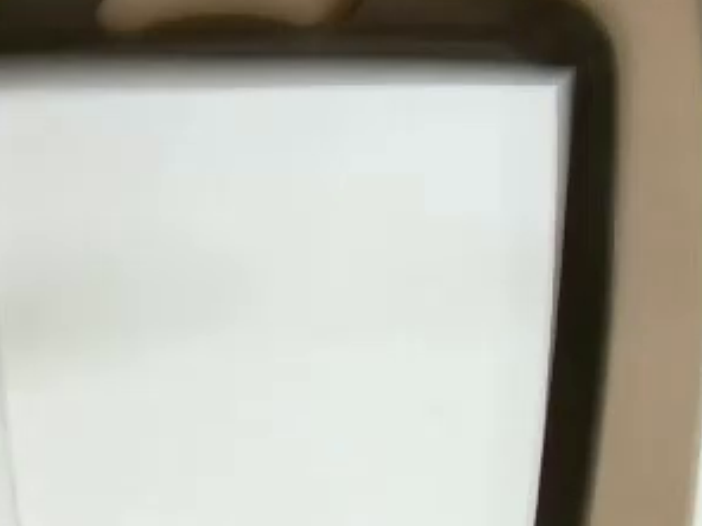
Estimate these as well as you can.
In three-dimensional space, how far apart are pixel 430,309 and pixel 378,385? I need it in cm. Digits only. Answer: 3.5
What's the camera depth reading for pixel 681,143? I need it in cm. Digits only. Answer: 36.9
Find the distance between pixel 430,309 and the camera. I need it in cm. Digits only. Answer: 32.9
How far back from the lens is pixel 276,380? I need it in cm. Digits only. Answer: 31.0
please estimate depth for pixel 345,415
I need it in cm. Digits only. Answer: 32.4
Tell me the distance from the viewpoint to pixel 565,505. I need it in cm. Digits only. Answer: 35.5
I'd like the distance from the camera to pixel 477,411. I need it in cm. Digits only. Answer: 34.6
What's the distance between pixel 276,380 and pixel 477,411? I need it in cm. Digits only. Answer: 8.9
